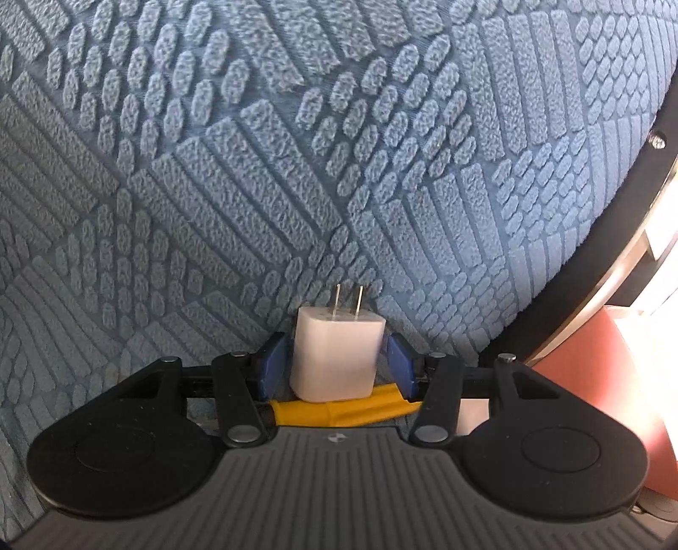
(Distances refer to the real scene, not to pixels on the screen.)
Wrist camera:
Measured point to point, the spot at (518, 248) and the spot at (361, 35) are 132 millimetres apart.
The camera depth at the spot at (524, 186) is 126 millimetres.
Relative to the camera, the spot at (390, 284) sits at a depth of 151 millimetres.
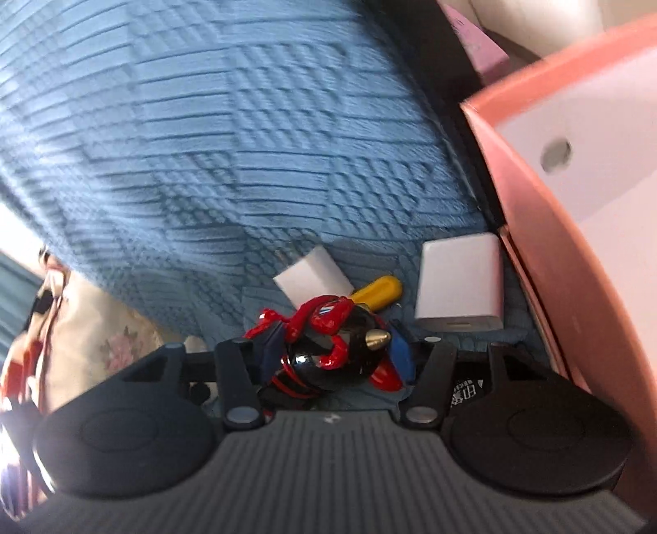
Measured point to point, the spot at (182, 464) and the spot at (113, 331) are 353 millimetres apart.
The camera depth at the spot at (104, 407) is 47 millimetres.
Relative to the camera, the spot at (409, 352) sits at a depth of 101 millimetres.
